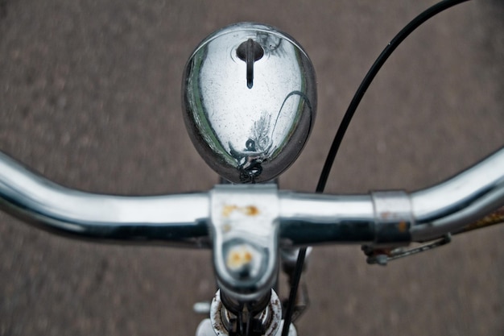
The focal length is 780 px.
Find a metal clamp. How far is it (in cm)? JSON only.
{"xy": [245, 238], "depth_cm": 39.4}
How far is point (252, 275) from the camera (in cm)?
38.8
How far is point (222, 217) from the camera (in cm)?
40.0
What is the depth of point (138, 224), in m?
0.410
